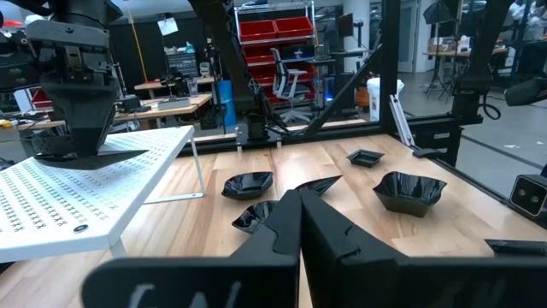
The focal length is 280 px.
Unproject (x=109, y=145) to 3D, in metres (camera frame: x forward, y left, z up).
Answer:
(0.407, 0.246, 0.016)

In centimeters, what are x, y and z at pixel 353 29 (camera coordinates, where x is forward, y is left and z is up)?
(349.8, -98.6, 161.7)

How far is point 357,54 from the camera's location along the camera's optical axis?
334.9 centimetres

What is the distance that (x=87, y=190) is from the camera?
26.5cm

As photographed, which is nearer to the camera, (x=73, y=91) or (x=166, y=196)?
(x=73, y=91)

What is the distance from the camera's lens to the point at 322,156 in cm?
65.6

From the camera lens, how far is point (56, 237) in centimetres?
19.5

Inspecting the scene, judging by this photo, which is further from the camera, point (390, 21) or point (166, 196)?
point (390, 21)

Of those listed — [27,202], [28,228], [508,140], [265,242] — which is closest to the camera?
[265,242]

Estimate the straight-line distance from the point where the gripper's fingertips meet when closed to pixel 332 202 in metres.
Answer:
0.362

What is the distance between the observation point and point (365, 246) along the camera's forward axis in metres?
0.063

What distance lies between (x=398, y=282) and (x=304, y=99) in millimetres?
3811

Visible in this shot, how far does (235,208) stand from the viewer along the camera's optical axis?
1.559 ft

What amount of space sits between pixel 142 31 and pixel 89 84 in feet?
14.072

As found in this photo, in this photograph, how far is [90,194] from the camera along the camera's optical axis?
0.841ft

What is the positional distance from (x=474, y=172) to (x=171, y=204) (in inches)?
89.31

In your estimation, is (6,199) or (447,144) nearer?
(6,199)

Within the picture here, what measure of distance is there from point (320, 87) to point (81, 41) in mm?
3604

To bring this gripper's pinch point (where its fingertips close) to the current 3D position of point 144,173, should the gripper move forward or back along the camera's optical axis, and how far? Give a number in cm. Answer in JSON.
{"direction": "forward", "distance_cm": 18.3}

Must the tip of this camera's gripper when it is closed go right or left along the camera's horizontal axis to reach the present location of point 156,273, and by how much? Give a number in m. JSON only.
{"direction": "left", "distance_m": 0.025}

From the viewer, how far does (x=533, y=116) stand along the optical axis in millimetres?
3122

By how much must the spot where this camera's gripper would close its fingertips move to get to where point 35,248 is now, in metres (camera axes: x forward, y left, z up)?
(0.081, 0.177, -0.045)

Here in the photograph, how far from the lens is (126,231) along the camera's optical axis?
1.459 feet

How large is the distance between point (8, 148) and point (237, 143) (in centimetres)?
256.0

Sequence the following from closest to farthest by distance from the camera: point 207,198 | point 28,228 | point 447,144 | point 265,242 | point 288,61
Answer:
1. point 265,242
2. point 28,228
3. point 207,198
4. point 447,144
5. point 288,61

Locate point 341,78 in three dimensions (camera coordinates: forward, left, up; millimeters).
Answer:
(3802, -903, 1080)

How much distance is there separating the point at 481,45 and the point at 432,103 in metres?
3.094
